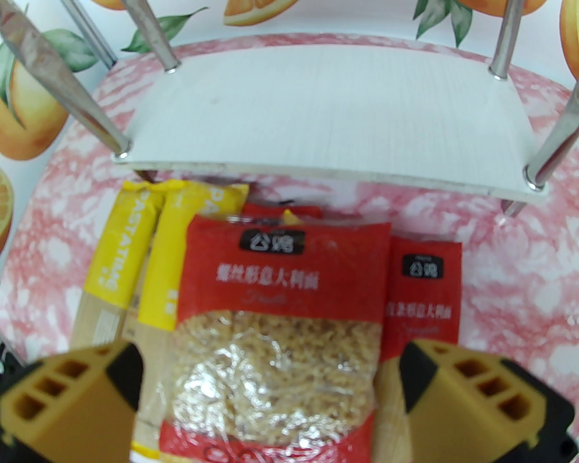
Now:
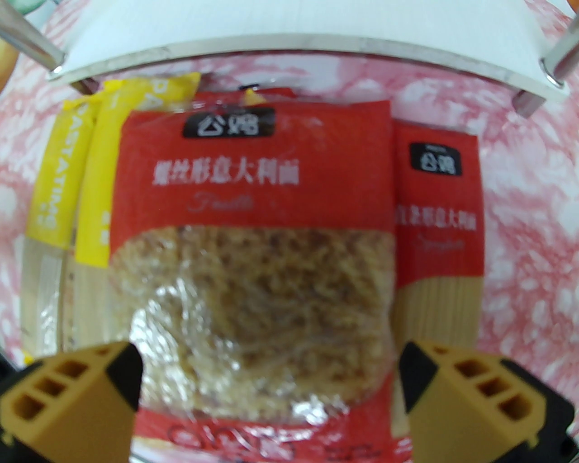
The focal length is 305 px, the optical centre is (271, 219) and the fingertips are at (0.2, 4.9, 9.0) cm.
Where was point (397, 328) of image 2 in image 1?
[378, 389]
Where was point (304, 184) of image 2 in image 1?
[321, 289]
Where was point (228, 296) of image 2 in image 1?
[264, 358]
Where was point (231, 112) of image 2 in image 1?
[274, 232]
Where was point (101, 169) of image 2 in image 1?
[167, 256]
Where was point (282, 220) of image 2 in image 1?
[305, 312]
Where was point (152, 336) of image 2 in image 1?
[206, 381]
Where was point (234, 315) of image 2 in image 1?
[266, 371]
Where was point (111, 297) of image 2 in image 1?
[174, 352]
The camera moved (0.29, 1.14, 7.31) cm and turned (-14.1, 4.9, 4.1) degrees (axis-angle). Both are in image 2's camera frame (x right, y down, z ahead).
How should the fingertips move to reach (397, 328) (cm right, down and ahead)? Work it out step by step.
Same point in image 1: (378, 389)
Lens distortion: too large to triangulate
Depth by eye ≈ 15.7 cm
Right of the camera ≈ 7.4 cm
Down from the camera ≈ 6.4 cm
From the fingertips = (right, down, depth) - fingertips = (7.4, 6.4, 15.7) - (0.2, 4.9, 9.0) = (7.2, 1.5, 6.7) cm
Would the fingertips close on that exact spot? no
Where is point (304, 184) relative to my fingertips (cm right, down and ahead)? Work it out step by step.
Same point in image 1: (321, 289)
Lens distortion: small, but the point shifts too little to triangulate reliably
Depth by eye ≈ 14.3 cm
Right of the camera = (x - centre x) · depth / focal length = (304 - 271) · 14.3 / 305 = 1.5 cm
Down from the camera = (y - centre y) · depth / focal length = (184 - 219) · 14.3 / 305 = -1.6 cm
From the fingertips = (right, down, depth) - fingertips = (1.5, -1.6, 14.3) - (0.2, 4.9, 9.0) = (1.3, -6.5, 5.3) cm
Would the fingertips close on that exact spot? no
